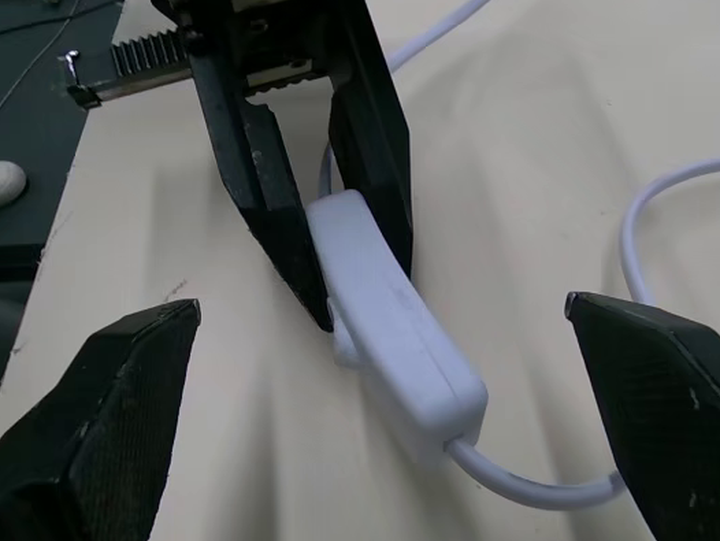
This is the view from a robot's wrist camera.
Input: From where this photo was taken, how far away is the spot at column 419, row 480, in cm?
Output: approximately 14.4 centimetres
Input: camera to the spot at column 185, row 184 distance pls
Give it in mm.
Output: approximately 191 millimetres
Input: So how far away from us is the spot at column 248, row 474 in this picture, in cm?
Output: approximately 14.2 centimetres
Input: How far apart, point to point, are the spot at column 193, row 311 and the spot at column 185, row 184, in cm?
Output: approximately 10.7 centimetres
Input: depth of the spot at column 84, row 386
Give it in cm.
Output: approximately 6.6 centimetres
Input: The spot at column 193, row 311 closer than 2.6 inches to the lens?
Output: no
